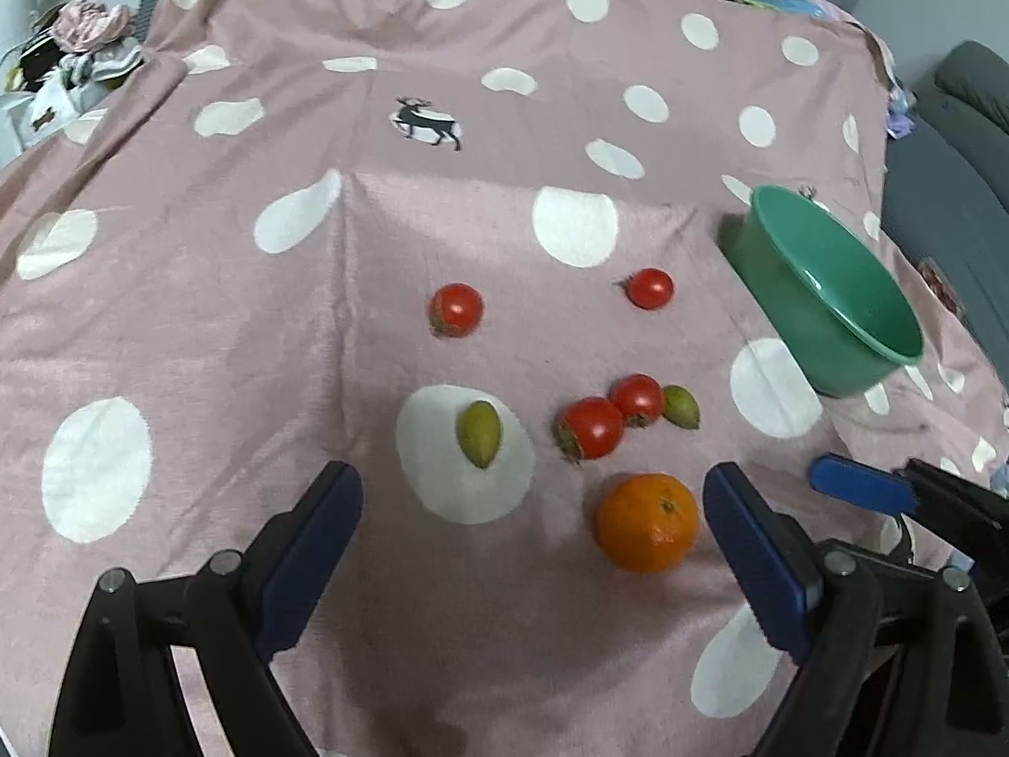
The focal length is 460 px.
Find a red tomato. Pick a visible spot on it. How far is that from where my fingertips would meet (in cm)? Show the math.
Where the fingertips would meet: pixel (537, 462), depth: about 13.1 cm
Red tomato: pixel (592, 425), depth: about 20.4 cm
Ahead = object depth - fingertip depth = 20.4 - 13.1 = 7.3 cm
Right of the fingertips: about 2.5 cm
Down from the fingertips: about 0.3 cm
Distance = sqrt(ahead^2 + right^2 + down^2) = sqrt(7.3^2 + 2.5^2 + 0.3^2) = 7.7 cm
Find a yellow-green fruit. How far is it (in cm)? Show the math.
Location: (480, 432)
Edge pixels: (479, 400), (479, 468)
Size in the image = 468 - 400 = 68 px
Physical size: about 3.0 cm
Depth = focal length * physical size / size in the image = 460 * 3.0 / 68 = 20.3 cm
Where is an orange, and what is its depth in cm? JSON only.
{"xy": [646, 526], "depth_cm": 16.5}
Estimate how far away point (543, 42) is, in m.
0.521
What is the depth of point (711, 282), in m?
0.319
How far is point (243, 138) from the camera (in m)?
0.281
